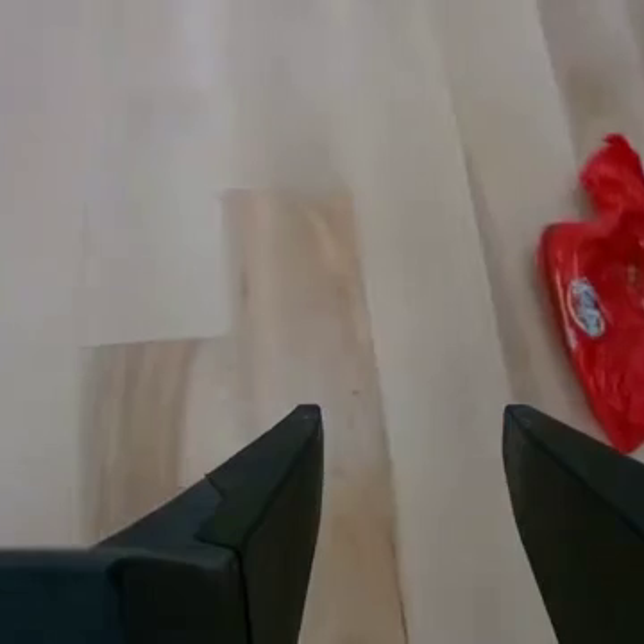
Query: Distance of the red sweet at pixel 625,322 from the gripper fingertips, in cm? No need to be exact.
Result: 11 cm
